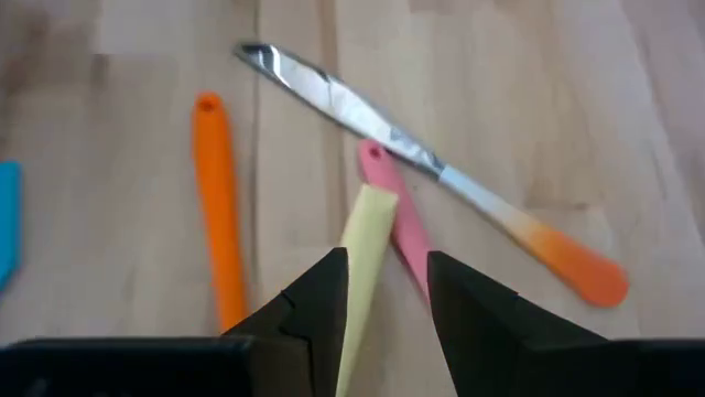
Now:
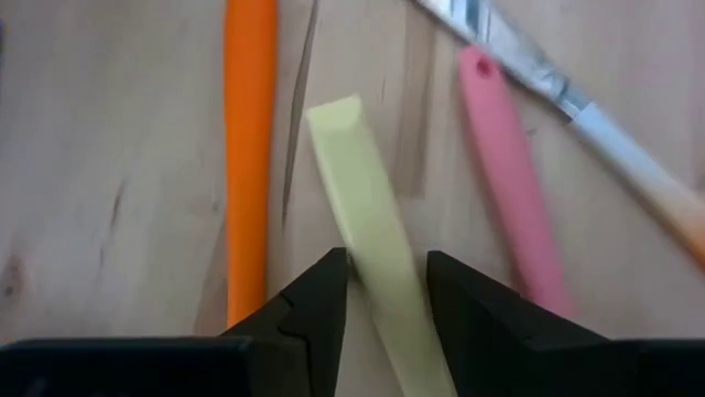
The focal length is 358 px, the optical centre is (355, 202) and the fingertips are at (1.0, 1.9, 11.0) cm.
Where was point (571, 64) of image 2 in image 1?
[432, 140]
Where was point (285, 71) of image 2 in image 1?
[239, 167]
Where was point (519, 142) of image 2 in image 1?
[405, 198]
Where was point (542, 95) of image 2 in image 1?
[416, 163]
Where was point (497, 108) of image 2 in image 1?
[388, 177]
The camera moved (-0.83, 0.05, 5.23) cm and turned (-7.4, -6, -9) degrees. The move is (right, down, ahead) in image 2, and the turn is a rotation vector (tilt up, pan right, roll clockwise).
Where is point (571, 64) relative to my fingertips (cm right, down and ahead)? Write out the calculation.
Match in image 1: (432, 140)
Lens distortion: small
Without the rotation = (432, 140) rotated by (7.4, 6, 9) degrees = (488, 105)
Parallax in x = 488 − 571 = -83 px
Pixels from centre = 488 − 355 = 133 px
Depth = (focal length × move right − pixels from centre × move ahead) / parallax = (358 × (-0.83) − 133 × 5.23) / (-83) = (-297.14 − 695.59) / (-83) = -992.73 / (-83) = 12.0 cm
Right of the camera = (x − centre x) × depth / focal length = (571 − 355) × 12.0 / 358 = 7.2 cm
Down from the camera = (y − centre y) × depth / focal length = (64 − 202) × 12.0 / 358 = -4.6 cm
From the fingertips = (right, down, depth) − fingertips = (7.2, -4.6, 12.0) − (1.0, 1.9, 11.0) = (6.2, -6.5, 1.0) cm
Between the fingers? no
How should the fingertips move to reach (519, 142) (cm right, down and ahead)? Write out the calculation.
Match in image 1: (405, 198)
Lens distortion: small
Without the rotation = (405, 198) rotated by (7.4, 6, 9) degrees = (448, 162)
Parallax in x = 448 − 519 = -71 px
Pixels from centre = 448 − 355 = 93 px
Depth = (focal length × move right − pixels from centre × move ahead) / parallax = (358 × (-0.83) − 93 × 5.23) / (-71) = (-297.14 − 486.39) / (-71) = -783.53 / (-71) = 11.0 cm
Right of the camera = (x − centre x) × depth / focal length = (519 − 355) × 11.0 / 358 = 5.0 cm
Down from the camera = (y − centre y) × depth / focal length = (142 − 202) × 11.0 / 358 = -1.8 cm
From the fingertips = (right, down, depth) − fingertips = (5.0, -1.8, 11.0) − (1.0, 1.9, 11.0) = (4.0, -3.7, 0.0) cm
Between the fingers? no
